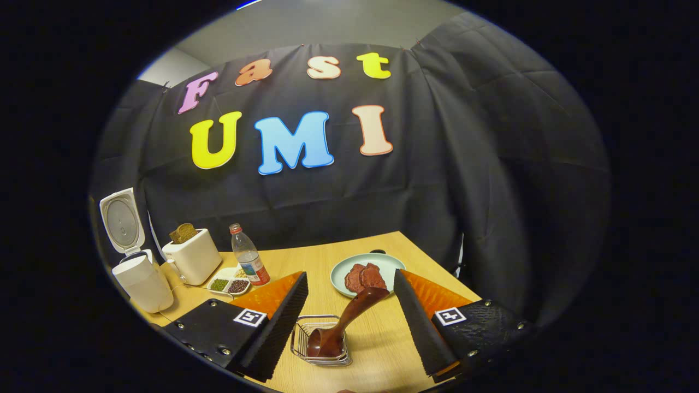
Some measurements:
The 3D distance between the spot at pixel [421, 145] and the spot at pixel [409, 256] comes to 582mm.
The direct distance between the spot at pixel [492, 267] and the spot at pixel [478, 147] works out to 582mm.
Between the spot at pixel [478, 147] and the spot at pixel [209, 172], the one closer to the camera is the spot at pixel [478, 147].
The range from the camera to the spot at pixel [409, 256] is 494mm.
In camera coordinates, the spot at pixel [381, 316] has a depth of 280mm.
